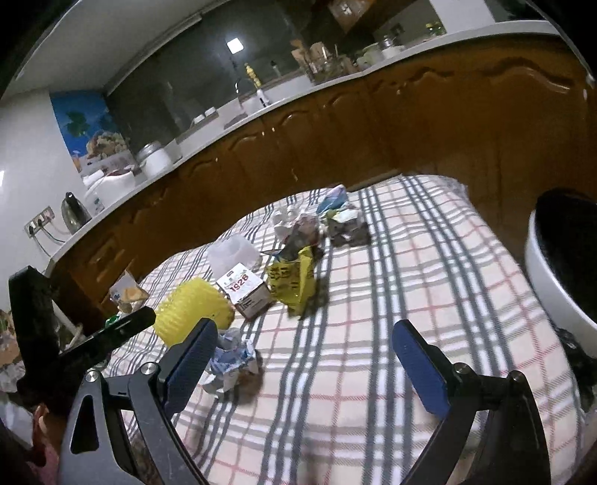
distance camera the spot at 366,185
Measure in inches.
59.1 in
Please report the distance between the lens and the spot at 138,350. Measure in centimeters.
31.7 cm
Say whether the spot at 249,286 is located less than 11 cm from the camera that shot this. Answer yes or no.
no
